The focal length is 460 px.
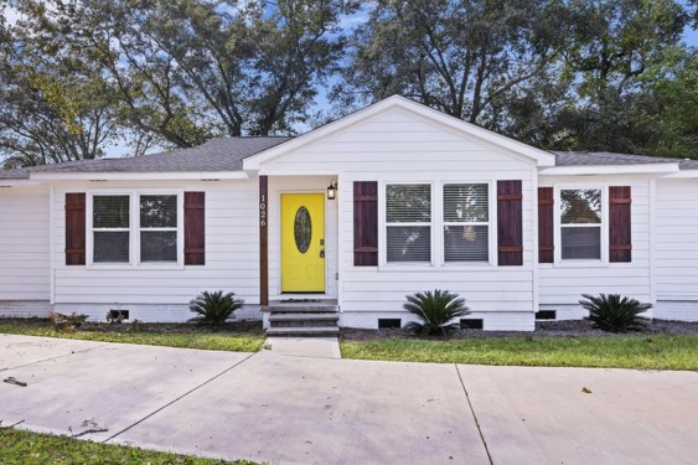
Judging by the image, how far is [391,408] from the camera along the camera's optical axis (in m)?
4.08

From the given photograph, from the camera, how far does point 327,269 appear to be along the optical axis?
8.98 m

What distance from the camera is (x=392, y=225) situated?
8480mm

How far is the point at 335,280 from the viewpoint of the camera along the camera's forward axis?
892 cm

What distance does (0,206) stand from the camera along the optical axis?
9.00 metres

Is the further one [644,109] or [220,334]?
[644,109]

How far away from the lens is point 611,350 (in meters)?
6.65

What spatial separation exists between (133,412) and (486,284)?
21.2 feet

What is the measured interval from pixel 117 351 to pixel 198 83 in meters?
17.9

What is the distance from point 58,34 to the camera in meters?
6.55

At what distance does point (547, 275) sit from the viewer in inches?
364

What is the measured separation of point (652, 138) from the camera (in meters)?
18.4

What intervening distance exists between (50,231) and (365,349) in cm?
688

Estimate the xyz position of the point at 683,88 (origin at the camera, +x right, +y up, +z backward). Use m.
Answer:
(12.55, 5.37, -19.25)

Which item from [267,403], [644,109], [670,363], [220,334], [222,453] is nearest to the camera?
[222,453]

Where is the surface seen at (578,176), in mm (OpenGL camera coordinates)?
(4327, 1031, -9401)

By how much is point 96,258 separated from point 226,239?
2.63m

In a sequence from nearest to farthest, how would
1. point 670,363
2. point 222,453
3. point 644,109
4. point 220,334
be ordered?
point 222,453, point 670,363, point 220,334, point 644,109

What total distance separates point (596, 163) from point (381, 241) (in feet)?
14.3

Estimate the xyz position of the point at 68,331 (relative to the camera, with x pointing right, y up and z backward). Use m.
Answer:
(-4.91, -1.74, -7.51)

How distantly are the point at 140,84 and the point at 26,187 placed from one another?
13.7m

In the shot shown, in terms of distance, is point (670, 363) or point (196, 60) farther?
point (196, 60)

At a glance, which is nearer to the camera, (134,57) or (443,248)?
(443,248)
